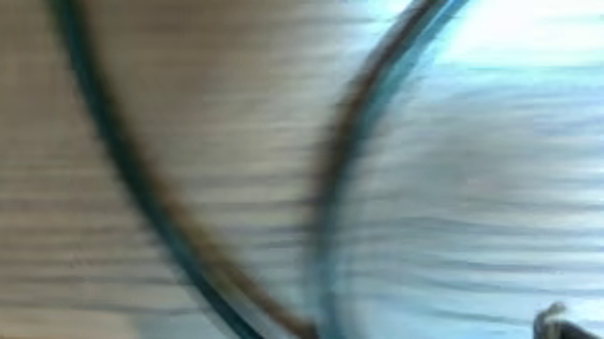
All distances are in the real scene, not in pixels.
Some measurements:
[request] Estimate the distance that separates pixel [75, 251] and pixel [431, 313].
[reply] 7.3 cm
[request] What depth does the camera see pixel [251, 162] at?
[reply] 13.0 cm
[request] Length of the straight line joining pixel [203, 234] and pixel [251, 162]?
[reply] 1.8 cm
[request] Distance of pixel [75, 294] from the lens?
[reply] 14.1 cm
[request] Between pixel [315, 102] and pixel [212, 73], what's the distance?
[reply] 2.0 cm
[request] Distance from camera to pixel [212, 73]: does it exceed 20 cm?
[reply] nope
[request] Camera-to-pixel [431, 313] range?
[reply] 14.0 cm
